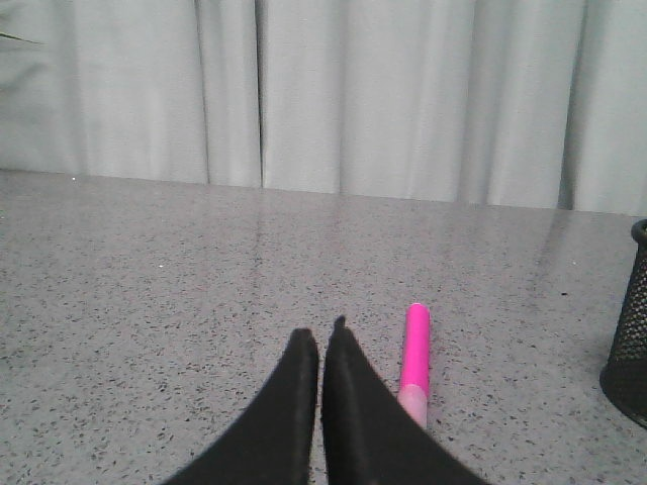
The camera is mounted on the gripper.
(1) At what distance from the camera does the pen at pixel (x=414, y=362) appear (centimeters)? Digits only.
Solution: 28.3
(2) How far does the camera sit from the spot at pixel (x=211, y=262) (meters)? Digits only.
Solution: 0.428
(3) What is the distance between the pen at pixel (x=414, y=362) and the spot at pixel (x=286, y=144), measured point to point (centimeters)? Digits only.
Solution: 42.2
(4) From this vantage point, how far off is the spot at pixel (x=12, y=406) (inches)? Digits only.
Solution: 9.7
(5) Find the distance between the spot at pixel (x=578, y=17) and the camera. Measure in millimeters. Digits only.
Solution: 615
